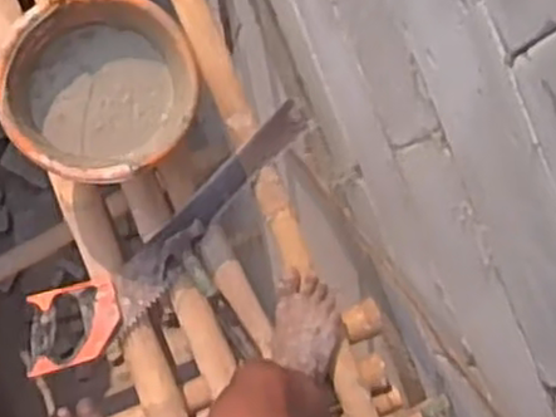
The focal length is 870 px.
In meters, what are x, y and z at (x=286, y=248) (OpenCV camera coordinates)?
(0.014, 0.060, 1.312)

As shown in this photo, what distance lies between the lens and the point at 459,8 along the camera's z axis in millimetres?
784

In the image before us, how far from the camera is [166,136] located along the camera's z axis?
3.847 ft

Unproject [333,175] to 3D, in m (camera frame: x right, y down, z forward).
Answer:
(0.095, -0.056, 1.492)

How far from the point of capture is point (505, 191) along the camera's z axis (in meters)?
0.839

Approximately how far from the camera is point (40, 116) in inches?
46.44

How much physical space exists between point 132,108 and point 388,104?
0.354 meters

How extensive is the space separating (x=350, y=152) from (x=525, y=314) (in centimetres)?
49.7

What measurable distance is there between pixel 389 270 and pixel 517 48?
688 mm

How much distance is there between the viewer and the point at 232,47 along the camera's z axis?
187.2 cm

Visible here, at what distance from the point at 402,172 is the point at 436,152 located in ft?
0.475

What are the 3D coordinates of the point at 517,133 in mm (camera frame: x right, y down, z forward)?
(212, -66, 766)

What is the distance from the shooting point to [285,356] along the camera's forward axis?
123.2 centimetres

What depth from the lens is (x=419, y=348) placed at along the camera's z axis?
1372 mm

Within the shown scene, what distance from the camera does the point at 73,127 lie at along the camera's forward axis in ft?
3.886

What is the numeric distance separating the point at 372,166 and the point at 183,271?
31.3 cm

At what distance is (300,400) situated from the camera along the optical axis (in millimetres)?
891
